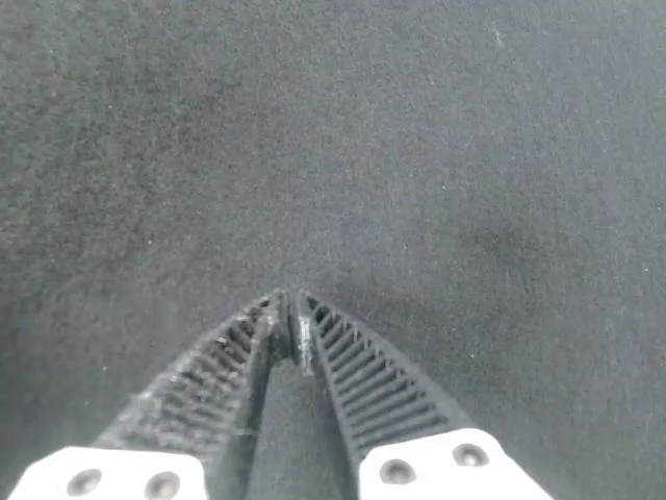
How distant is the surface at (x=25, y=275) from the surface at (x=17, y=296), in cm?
0.7 cm
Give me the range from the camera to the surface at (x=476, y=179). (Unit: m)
Close to 0.206 m.
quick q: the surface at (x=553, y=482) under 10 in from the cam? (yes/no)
Yes
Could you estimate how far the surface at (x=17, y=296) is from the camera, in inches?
Close to 5.9 in.
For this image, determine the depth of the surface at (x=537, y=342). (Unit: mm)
190 mm or so.
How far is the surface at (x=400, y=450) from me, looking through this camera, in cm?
Approximately 7.9 cm.
